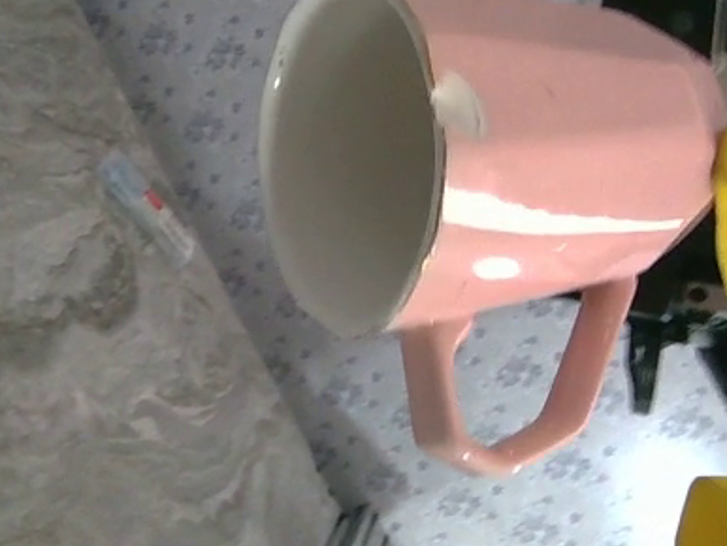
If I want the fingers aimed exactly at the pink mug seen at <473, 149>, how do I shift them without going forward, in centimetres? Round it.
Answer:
3 cm right, 3 cm up.
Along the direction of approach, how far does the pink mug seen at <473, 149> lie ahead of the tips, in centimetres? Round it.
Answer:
About 7 cm.
